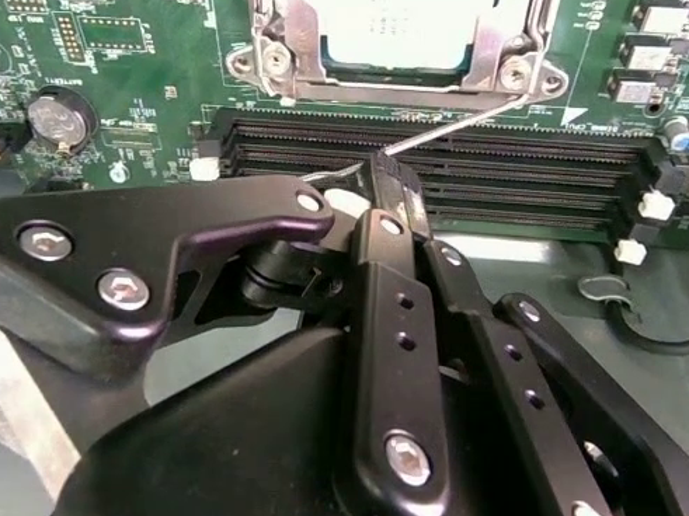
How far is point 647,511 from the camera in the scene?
83 mm

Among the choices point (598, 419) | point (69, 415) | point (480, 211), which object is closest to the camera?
point (69, 415)

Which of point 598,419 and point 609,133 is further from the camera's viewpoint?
point 609,133

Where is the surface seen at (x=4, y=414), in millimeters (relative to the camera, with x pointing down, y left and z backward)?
(20, 43, -70)

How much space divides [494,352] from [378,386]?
28mm

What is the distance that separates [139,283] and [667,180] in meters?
0.15

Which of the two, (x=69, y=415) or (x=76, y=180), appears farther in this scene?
(x=76, y=180)

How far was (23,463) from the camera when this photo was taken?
0.15 m

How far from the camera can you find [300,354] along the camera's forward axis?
84 millimetres

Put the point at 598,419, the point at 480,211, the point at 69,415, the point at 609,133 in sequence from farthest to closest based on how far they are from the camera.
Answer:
the point at 480,211 > the point at 609,133 > the point at 598,419 > the point at 69,415

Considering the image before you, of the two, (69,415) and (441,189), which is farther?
(441,189)

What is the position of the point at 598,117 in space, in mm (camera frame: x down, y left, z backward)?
(-43, -78, -169)

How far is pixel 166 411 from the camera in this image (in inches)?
2.59

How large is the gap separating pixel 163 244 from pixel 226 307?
2.8 cm

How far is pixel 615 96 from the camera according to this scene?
0.513 ft

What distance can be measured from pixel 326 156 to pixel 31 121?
0.336ft

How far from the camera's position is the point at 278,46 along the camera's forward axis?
156mm

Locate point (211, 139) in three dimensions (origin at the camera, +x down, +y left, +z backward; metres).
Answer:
(-0.036, 0.041, -0.167)

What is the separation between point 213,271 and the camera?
100 millimetres

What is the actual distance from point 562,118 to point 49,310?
15.5 cm

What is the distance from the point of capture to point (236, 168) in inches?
7.40

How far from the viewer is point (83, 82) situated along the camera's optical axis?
17.9cm

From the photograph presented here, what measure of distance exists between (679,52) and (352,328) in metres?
0.13
